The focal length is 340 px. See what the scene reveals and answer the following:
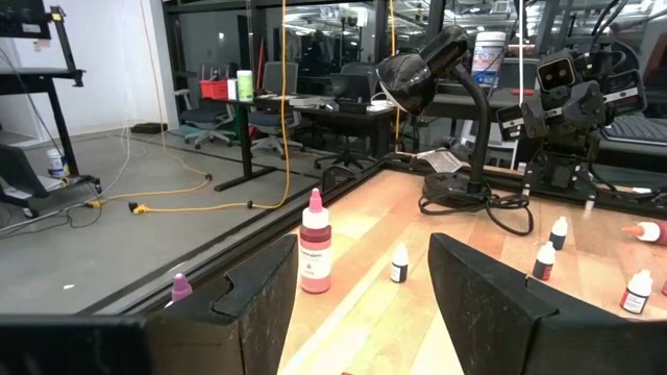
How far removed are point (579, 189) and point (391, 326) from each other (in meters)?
0.548

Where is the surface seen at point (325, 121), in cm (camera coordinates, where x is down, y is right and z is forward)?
(-50.1, -7.9, 242.6)

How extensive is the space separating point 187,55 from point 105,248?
10.540 feet

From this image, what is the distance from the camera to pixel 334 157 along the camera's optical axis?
366.8 cm

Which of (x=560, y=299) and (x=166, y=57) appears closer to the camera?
(x=560, y=299)

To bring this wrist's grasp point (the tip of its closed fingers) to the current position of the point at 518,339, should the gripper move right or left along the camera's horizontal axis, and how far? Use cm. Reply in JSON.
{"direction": "right", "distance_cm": 2.4}

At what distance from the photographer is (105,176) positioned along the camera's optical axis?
123.81 inches

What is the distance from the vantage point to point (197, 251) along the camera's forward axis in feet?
6.526

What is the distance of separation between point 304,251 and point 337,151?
3.789 meters

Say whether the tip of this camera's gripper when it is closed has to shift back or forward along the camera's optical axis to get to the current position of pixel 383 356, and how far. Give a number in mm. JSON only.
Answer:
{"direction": "forward", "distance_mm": 193}

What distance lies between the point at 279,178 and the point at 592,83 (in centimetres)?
292.7

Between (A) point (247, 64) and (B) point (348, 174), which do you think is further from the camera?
(A) point (247, 64)

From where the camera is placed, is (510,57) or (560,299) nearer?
(560,299)

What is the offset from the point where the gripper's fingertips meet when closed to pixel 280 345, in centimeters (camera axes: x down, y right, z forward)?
(2.0, -2.4, -2.5)

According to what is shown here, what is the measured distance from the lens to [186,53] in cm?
436.1

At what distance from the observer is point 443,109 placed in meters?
1.051

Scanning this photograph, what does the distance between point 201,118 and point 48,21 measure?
181.8 centimetres

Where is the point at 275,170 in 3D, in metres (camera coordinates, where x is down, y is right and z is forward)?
(-0.212, -0.623, 3.457)

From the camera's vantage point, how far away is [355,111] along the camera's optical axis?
6.892 ft

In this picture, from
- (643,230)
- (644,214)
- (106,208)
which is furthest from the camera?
(106,208)

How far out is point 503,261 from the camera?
0.454m

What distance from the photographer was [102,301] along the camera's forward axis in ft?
5.137

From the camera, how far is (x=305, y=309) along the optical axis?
1.170 ft

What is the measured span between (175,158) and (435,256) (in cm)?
407.6

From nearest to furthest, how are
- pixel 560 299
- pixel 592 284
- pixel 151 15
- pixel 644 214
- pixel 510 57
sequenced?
pixel 560 299 → pixel 592 284 → pixel 644 214 → pixel 510 57 → pixel 151 15

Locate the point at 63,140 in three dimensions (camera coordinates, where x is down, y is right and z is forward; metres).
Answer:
(-0.413, -2.215, 2.702)

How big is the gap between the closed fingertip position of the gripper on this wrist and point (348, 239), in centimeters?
39.6
